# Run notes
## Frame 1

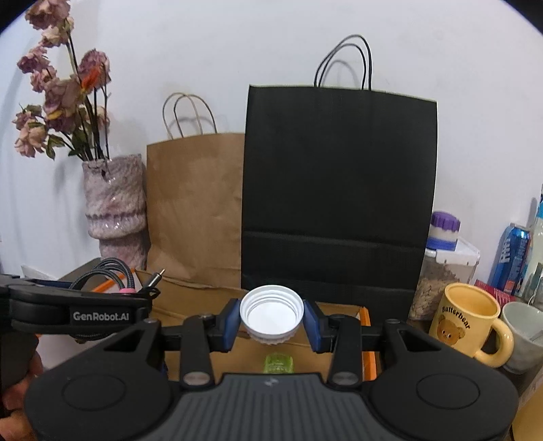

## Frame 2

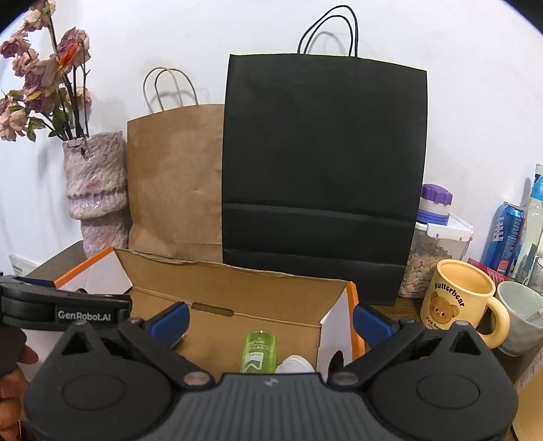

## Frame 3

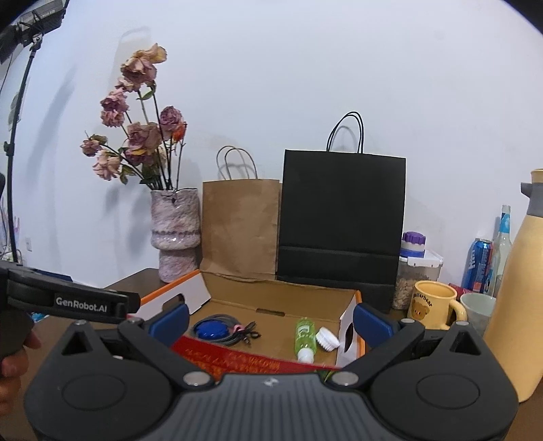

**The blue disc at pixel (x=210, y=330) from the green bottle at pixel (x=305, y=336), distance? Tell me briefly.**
About 15.4 centimeters.

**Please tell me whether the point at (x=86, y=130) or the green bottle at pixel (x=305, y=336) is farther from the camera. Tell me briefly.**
Looks like the point at (x=86, y=130).

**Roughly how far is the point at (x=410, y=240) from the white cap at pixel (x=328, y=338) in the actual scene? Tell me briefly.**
It comes to 27.8 centimeters.

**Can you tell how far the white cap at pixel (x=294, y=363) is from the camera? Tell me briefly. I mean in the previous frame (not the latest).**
It's about 20.7 centimeters away.

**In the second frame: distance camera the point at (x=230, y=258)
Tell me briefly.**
Estimated at 34.8 centimeters.

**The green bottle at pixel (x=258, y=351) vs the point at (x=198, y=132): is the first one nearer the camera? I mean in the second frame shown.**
Yes

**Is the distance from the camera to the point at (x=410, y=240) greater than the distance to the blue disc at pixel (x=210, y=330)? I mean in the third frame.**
Yes

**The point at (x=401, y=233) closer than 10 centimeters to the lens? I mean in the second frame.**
No

